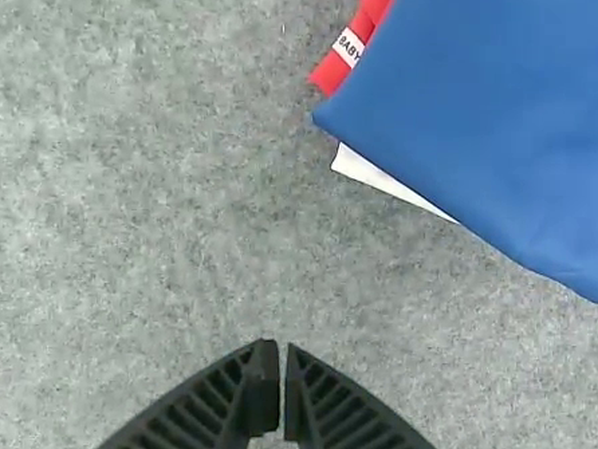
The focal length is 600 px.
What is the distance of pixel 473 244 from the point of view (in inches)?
11.01

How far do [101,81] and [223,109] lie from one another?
0.170 feet

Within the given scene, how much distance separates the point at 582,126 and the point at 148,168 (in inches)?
6.95

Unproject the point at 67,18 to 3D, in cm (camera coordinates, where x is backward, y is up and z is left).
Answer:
(-26.3, 8.6, 9.6)

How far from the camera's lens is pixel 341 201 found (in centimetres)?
27.4

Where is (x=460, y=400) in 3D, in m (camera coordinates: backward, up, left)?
(-0.280, -0.083, -0.077)

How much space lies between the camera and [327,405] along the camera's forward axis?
0.111m

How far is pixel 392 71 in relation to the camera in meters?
0.225

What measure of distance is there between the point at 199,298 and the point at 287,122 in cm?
8.8

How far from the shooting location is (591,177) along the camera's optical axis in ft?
0.730

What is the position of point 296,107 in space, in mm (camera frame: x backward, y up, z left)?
(-272, 52, 1)

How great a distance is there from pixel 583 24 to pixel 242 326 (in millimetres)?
184

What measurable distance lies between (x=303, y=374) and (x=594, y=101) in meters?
0.170

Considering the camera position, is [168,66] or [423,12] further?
[168,66]

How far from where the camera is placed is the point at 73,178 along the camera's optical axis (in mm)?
265

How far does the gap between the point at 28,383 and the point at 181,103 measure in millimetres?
139

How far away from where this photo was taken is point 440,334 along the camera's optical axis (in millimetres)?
279

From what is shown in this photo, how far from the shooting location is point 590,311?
0.935 feet

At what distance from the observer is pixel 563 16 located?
0.741ft

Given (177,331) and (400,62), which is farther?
(177,331)

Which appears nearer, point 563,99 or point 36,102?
point 563,99
